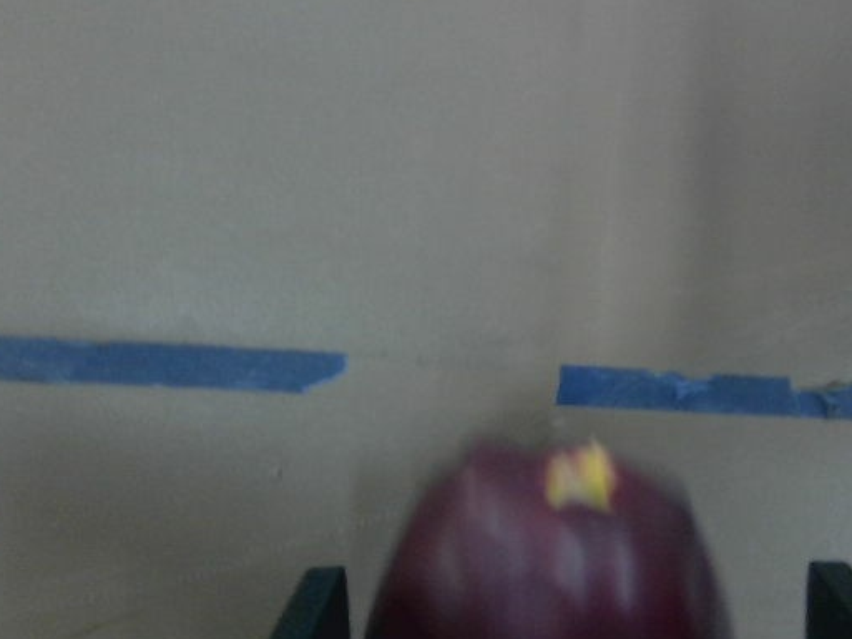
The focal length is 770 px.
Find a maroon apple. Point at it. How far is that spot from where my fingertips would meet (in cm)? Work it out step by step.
Where the fingertips would meet: at (572, 582), depth: about 16.0 cm
Maroon apple: at (550, 578), depth: about 16.6 cm
Forward = object depth - fingertip depth = 16.6 - 16.0 = 0.6 cm
Right of the fingertips: about -0.4 cm
Down from the fingertips: about 0.1 cm
Total distance = sqrt(forward^2 + right^2 + down^2) = sqrt(0.6^2 + (-0.4)^2 + 0.1^2) = 0.7 cm
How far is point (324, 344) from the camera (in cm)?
18.1
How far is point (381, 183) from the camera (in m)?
0.18
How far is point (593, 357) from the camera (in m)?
0.19
